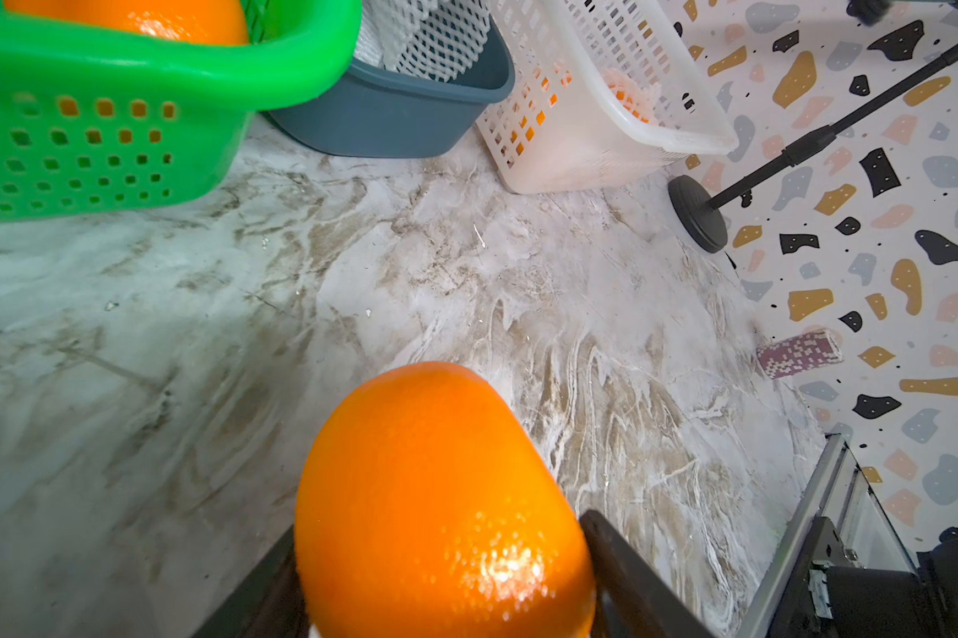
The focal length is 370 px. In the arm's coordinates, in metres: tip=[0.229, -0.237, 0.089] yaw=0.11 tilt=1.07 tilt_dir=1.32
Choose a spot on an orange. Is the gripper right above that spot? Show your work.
Orange: pixel (439, 505)
Where the gripper would land: (446, 531)
Offset right in the picture ≈ -0.019 m
Offset up in the picture ≈ 0.003 m
Picture right, in the arm's axes = (cos(yaw), sin(yaw)) = (cos(0.11), sin(0.11)) = (0.994, 0.110)
Picture up, in the arm's axes = (-sin(yaw), cos(yaw)) = (-0.110, 0.994)
Move = offset right × picture right + offset up × picture up = -0.019 × (0.994, 0.110) + 0.003 × (-0.110, 0.994) = (-0.019, 0.001) m
Target = tip + move = (0.229, -0.237) + (-0.019, 0.001) = (0.210, -0.236) m
Length of the move = √((-0.019)² + 0.001²) = 0.019 m
Lined up (within 0.02 m)? 0.019 < 0.02, so yes
